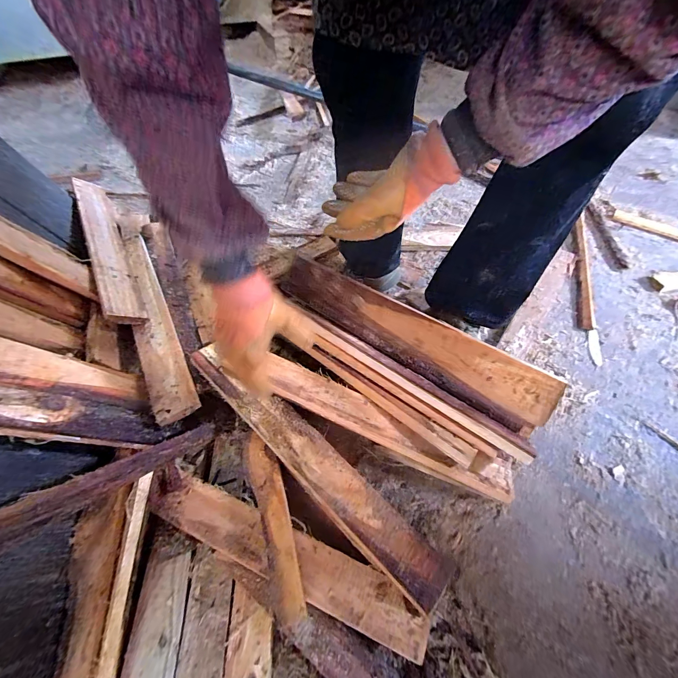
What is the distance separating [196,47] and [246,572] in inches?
22.15

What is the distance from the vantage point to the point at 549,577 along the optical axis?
487 millimetres

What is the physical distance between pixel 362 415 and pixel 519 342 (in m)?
0.38

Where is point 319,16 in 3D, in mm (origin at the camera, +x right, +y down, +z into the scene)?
(-23, -366, 372)

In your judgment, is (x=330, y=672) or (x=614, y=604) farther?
(x=614, y=604)

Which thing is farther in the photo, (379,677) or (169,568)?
(169,568)

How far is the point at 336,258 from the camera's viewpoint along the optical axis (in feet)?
2.55

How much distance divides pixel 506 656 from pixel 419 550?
18.4 centimetres

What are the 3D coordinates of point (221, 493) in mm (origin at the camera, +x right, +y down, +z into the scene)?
(-174, 229, 486)

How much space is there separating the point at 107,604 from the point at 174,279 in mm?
550

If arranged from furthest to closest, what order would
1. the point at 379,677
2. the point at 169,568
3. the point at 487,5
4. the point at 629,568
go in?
the point at 629,568
the point at 169,568
the point at 379,677
the point at 487,5

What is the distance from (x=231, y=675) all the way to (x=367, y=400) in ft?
1.28

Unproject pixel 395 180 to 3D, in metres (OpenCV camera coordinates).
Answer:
(0.058, -0.163, 0.338)

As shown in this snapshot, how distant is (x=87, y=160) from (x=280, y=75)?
1.03 meters

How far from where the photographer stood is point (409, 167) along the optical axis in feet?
1.09

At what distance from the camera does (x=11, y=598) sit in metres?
0.35

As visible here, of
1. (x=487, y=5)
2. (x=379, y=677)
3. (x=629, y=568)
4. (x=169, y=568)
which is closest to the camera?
(x=487, y=5)

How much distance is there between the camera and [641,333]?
0.73 meters

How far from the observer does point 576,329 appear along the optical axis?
72.2cm

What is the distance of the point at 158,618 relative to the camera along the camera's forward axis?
1.341 ft

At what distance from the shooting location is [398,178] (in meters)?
0.34

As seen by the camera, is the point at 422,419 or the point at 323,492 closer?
the point at 323,492

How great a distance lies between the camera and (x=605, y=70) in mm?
246
